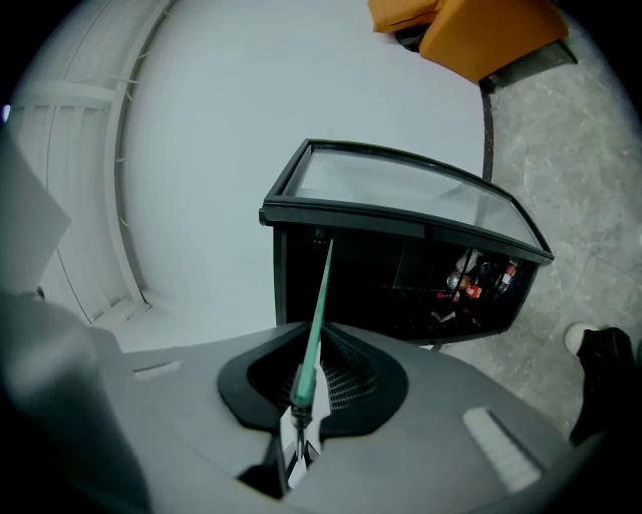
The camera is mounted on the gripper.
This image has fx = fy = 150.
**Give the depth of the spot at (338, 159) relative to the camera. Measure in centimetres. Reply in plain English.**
It's about 43.7 centimeters away.

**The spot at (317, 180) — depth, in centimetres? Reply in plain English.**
About 37.1 centimeters.

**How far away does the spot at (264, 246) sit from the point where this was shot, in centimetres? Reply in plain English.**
Approximately 76.4 centimeters.

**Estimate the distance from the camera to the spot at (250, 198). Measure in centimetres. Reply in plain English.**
The spot at (250, 198) sits about 67.8 centimeters away.

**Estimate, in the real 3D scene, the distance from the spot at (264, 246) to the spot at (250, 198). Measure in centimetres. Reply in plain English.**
That's roughly 25.3 centimeters.

